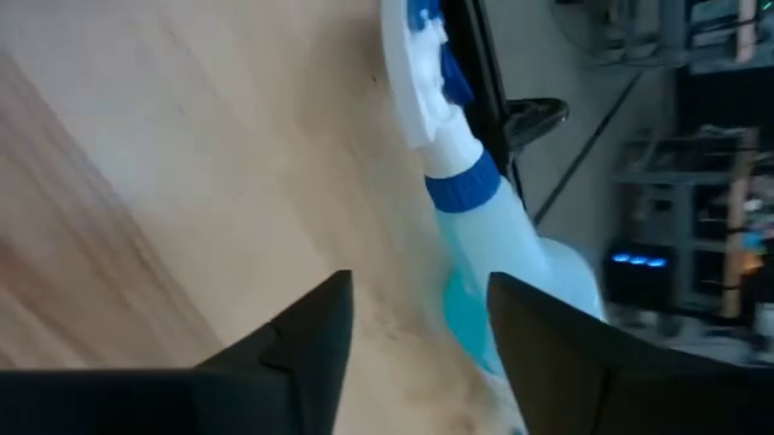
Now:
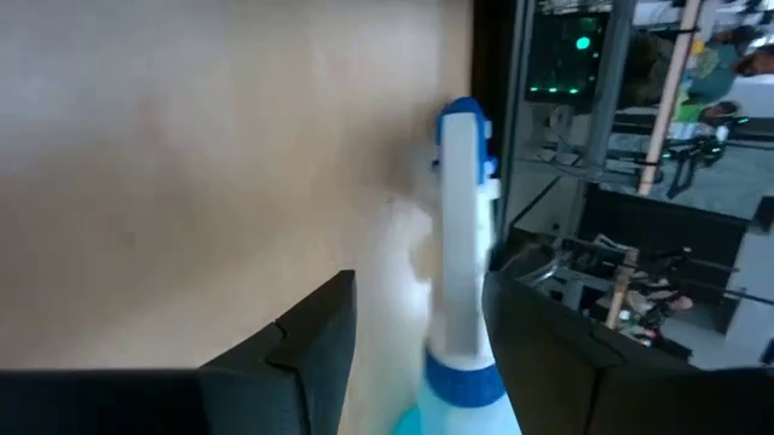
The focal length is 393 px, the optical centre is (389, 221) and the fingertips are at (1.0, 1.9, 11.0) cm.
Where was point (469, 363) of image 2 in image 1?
[462, 166]
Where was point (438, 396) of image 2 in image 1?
[445, 212]
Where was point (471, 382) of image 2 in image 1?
[467, 182]
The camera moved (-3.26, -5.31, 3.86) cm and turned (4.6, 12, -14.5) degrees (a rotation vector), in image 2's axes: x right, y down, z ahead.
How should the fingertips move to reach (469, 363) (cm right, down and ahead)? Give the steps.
Match in image 1: (462, 166)
Lens distortion: small
Corrected for the turn = (462, 166) rotated by (-4.6, -12, 14.5) degrees = (387, 208)
Disparity in y = 208 - 363 = -155 px
Pixels from centre = 208 - 221 = -13 px
Depth = (focal length × move down - pixels from centre × move ahead) / disparity = (393 × (-5.31) - (-13) × 3.86) / (-155) = (-2086.83 - (-50.18)) / (-155) = -2036.65 / (-155) = 13.1 cm
Right of the camera = (x - centre x) × depth / focal length = (469 - 389) × 13.1 / 393 = 2.7 cm
Down from the camera = (y - centre y) × depth / focal length = (363 - 221) × 13.1 / 393 = 4.7 cm
Offset = (right, down, depth) - fingertips = (2.7, 4.7, 13.1) - (1.0, 1.9, 11.0) = (1.7, 2.8, 2.1) cm
If I closed now, would that point be between the fingertips? no
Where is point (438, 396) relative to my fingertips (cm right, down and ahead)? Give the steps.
Match in image 1: (445, 212)
Lens distortion: small
Corrected for the turn = (445, 212) rotated by (-4.6, -12, 14.5) degrees = (360, 247)
Disparity in y = 247 - 396 = -149 px
Pixels from centre = 247 - 221 = 26 px
Depth = (focal length × move down - pixels from centre × move ahead) / disparity = (393 × (-5.31) - 26 × 3.86) / (-149) = (-2086.83 - 100.36) / (-149) = -2187.19 / (-149) = 14.7 cm
Right of the camera = (x - centre x) × depth / focal length = (438 - 389) × 14.7 / 393 = 1.8 cm
Down from the camera = (y - centre y) × depth / focal length = (396 - 221) × 14.7 / 393 = 6.5 cm
Offset = (right, down, depth) - fingertips = (1.8, 6.5, 14.7) - (1.0, 1.9, 11.0) = (0.8, 4.6, 3.7) cm
If I closed now, would that point be between the fingertips? no
